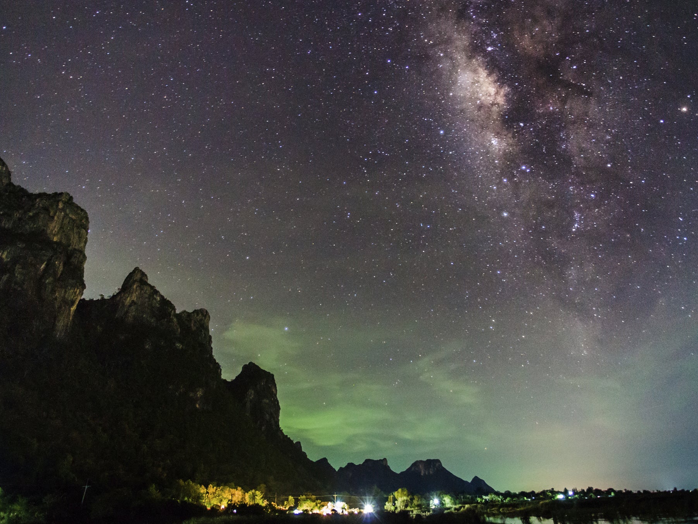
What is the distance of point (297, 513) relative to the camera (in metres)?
75.8

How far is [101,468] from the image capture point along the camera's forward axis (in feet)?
255

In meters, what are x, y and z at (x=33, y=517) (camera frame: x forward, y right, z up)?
(47.75, -28.74, -23.41)

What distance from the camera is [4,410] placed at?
77.8 m

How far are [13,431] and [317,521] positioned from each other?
4831cm

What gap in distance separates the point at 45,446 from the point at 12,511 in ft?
109

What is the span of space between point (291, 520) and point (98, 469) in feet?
126

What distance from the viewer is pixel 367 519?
68.6 metres

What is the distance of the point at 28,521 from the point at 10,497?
6.64 meters

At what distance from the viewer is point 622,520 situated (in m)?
75.6

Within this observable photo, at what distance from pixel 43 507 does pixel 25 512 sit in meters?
4.36

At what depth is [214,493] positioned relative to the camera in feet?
262

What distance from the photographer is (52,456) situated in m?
74.0

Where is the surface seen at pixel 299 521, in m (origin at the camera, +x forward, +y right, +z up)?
(51.58, -4.97, -26.53)

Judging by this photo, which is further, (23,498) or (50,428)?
(50,428)

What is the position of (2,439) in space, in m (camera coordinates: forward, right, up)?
(71.07, -46.93, -24.12)

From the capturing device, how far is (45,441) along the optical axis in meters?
77.3

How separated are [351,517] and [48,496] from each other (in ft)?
125

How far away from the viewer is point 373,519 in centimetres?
6898
